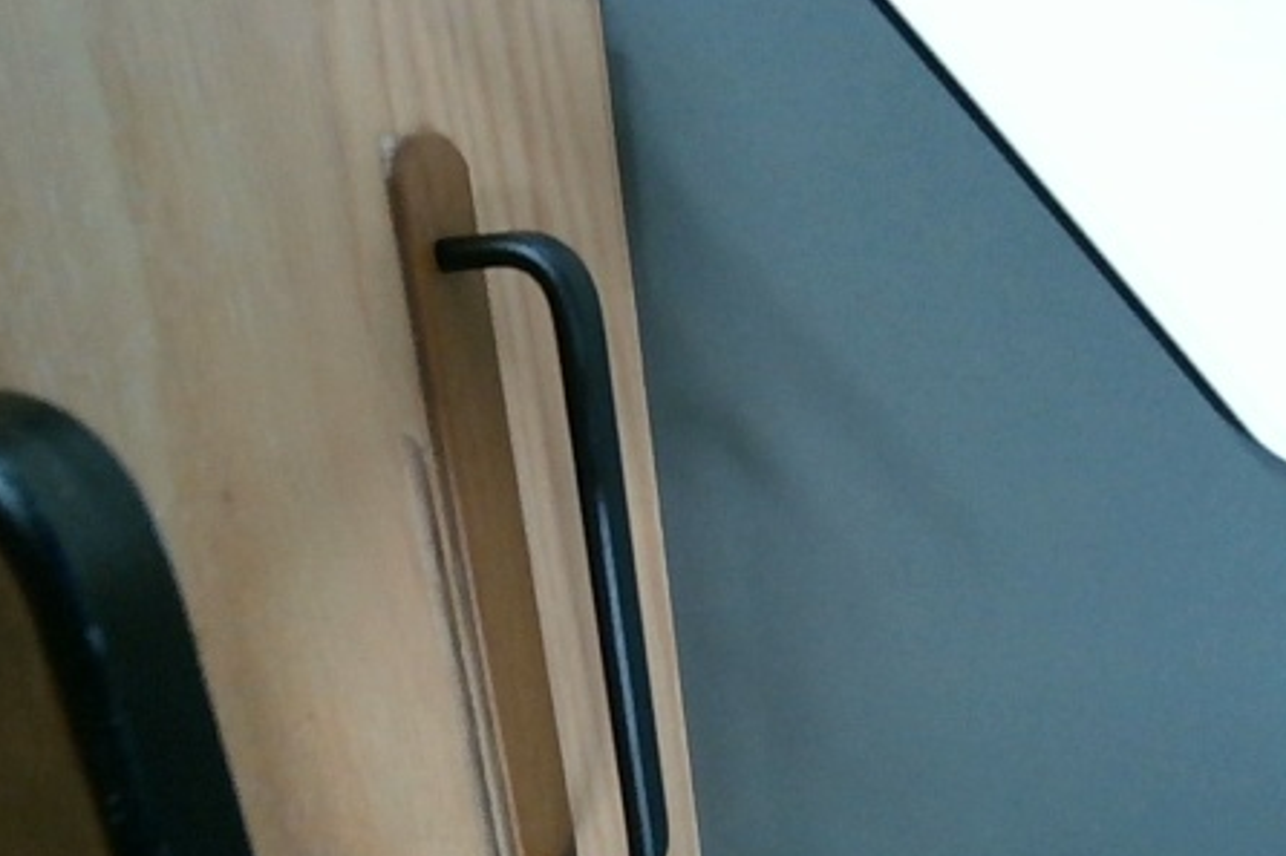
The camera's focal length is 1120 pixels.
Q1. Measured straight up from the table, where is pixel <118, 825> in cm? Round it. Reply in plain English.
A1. Relative to the table, the height of pixel <118, 825> is 28 centimetres.

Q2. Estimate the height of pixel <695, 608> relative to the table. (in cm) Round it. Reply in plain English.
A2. Measured up from the table, pixel <695, 608> is at 0 centimetres.

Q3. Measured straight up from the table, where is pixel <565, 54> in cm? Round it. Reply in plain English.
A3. Measured up from the table, pixel <565, 54> is at 4 centimetres.

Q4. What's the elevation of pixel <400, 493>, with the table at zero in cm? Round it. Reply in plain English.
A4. Pixel <400, 493> is 17 centimetres above the table.

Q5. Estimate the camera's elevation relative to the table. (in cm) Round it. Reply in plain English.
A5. The lens's height over the table is 35 centimetres.

